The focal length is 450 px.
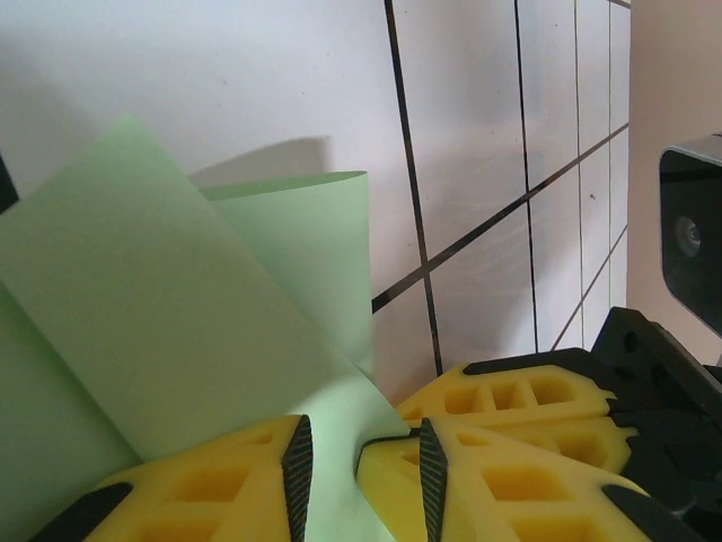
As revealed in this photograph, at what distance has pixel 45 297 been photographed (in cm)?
6.0

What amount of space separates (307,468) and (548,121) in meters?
0.218

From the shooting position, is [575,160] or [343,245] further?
[575,160]

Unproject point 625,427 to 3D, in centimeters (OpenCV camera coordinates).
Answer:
(6.3, 3.6, 10.5)

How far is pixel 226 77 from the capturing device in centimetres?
8.3

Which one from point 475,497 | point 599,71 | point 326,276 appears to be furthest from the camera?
point 599,71

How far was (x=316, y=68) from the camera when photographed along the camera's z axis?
0.333ft

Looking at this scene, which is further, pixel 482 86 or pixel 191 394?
pixel 482 86

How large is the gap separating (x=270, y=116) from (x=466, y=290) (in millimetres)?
105

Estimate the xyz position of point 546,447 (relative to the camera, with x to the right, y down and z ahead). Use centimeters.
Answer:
(4.4, 4.1, 10.4)

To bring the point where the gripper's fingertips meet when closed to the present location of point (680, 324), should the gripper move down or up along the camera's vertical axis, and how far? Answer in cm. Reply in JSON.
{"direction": "down", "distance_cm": 2.8}

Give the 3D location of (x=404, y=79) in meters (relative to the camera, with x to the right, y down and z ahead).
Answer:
(0.013, -0.056, 0.128)

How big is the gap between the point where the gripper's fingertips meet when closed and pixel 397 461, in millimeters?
21

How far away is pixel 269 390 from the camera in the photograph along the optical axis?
0.090 metres

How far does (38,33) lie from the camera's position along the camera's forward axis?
6.1 cm

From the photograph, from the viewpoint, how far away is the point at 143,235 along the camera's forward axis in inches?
2.75

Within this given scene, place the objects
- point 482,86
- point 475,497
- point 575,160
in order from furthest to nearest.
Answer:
point 575,160
point 482,86
point 475,497

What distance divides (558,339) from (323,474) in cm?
21.5

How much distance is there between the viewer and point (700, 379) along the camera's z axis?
11.7 cm

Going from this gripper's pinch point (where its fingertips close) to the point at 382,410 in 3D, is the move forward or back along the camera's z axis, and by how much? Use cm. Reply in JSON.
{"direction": "forward", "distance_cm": 2.0}

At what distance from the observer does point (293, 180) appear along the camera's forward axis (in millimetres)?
95

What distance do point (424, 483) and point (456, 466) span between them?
0.024 m

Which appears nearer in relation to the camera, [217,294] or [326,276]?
[217,294]

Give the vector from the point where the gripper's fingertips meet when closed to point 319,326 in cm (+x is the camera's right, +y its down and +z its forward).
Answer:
(-1.0, -2.2, 0.9)

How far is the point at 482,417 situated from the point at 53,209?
0.103 metres

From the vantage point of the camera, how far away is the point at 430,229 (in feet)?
0.478

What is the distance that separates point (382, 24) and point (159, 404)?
107 millimetres
